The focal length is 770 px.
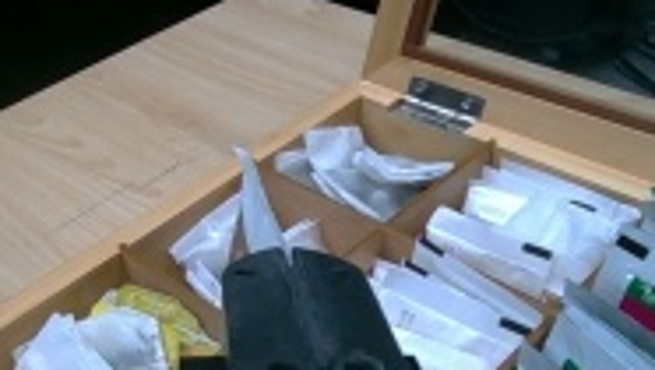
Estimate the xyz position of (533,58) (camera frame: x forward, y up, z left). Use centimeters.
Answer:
(33.1, 5.1, -8.2)

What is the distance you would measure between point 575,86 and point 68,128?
1.051ft

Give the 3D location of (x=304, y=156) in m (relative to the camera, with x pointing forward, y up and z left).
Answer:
(0.333, 0.012, 0.011)

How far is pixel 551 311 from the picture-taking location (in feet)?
0.816

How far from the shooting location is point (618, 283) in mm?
249

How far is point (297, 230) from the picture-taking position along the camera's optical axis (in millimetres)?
301

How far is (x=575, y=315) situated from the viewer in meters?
0.230

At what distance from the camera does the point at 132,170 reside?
1.485ft

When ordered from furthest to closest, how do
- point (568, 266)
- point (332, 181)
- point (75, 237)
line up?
point (75, 237) > point (332, 181) > point (568, 266)

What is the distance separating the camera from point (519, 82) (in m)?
0.332

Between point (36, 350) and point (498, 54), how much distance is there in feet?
0.728

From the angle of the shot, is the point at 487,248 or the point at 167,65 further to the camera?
the point at 167,65

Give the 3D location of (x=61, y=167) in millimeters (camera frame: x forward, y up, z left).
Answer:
(461, 11, 165)

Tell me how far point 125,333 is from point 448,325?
10.8 cm

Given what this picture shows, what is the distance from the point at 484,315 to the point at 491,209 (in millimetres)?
65

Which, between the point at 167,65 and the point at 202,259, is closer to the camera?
the point at 202,259

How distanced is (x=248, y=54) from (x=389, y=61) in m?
0.219

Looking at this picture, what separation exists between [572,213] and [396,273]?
7.2cm

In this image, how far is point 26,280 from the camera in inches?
14.93

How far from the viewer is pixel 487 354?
23.9 centimetres

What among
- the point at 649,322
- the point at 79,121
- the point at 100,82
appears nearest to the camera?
the point at 649,322

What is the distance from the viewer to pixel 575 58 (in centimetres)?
32.1

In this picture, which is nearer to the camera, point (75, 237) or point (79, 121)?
point (75, 237)
